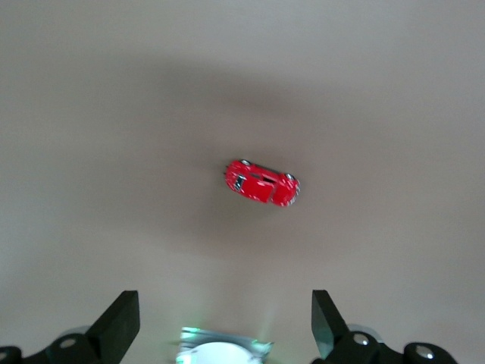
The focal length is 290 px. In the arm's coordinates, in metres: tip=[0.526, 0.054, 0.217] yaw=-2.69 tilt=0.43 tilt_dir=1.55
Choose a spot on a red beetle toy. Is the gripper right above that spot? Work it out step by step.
Red beetle toy: pixel (262, 183)
Spot straight below the gripper: (271, 157)
Offset right in the image ~ -0.006 m
Offset up in the image ~ -0.022 m
Image right, in the arm's axes = (cos(yaw), sin(yaw)) = (cos(-2.69), sin(-2.69)) = (-0.900, -0.436)
Image up, in the arm's axes = (-sin(yaw), cos(yaw)) = (0.436, -0.900)
Move = offset right * image right + offset up * image up = -0.006 * (-0.900, -0.436) + (-0.022) * (0.436, -0.900) = (-0.004, 0.022) m
Target = tip + move = (0.526, 0.054) + (-0.004, 0.022) = (0.522, 0.076) m
Distance to move = sqrt((-0.004)**2 + 0.022**2) = 0.022 m
Lined up (within 0.02 m)? 0.022 >= 0.02, so no
